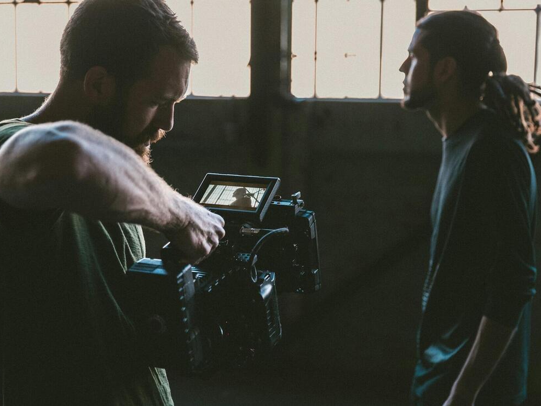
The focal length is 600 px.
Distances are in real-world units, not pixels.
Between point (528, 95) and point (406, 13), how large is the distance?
1834 millimetres

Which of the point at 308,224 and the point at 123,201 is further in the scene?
the point at 308,224

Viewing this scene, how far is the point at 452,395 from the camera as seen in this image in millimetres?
1401

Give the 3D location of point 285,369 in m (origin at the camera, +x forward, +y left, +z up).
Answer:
(3.54, -0.09, -0.98)

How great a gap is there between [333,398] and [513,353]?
1.93 metres

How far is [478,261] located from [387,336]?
2050 millimetres

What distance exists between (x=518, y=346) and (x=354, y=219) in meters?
1.94

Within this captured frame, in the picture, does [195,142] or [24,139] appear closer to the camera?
[24,139]

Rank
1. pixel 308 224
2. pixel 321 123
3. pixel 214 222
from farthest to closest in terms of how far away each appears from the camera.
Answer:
1. pixel 321 123
2. pixel 308 224
3. pixel 214 222

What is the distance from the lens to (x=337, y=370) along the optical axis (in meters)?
3.49

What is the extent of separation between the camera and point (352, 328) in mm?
3434

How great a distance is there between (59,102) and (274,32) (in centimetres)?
248

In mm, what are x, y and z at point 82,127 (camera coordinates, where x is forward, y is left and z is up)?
(712, 224, 90)

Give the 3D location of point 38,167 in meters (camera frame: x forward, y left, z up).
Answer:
(0.65, 0.25, 0.04)

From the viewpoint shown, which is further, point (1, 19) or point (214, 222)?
point (1, 19)

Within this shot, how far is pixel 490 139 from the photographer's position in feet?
4.74

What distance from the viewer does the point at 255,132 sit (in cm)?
342

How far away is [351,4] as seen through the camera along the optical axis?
336 centimetres

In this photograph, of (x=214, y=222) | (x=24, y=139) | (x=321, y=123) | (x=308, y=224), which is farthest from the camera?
(x=321, y=123)

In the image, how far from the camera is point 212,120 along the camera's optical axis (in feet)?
11.5

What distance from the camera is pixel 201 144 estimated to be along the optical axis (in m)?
3.54

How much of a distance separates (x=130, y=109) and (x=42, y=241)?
31 cm

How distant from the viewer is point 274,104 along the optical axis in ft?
11.1
